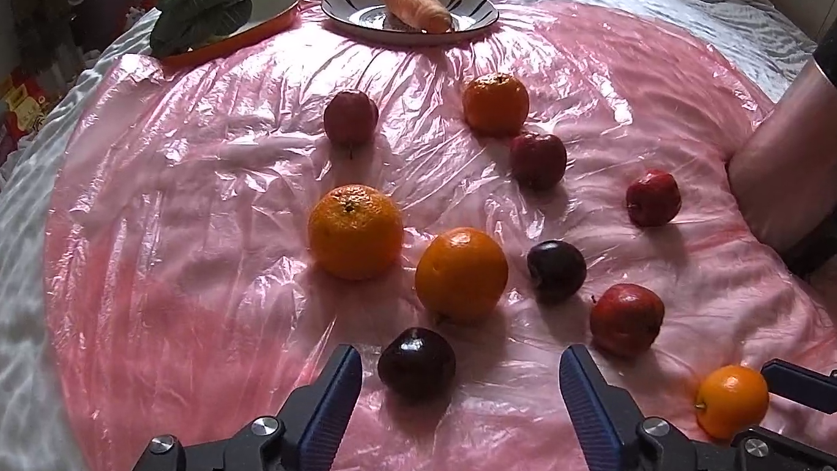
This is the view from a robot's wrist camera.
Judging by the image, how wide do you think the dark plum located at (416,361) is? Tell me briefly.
1.1 inches

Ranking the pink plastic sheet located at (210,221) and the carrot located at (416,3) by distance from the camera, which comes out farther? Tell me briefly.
That would be the carrot.

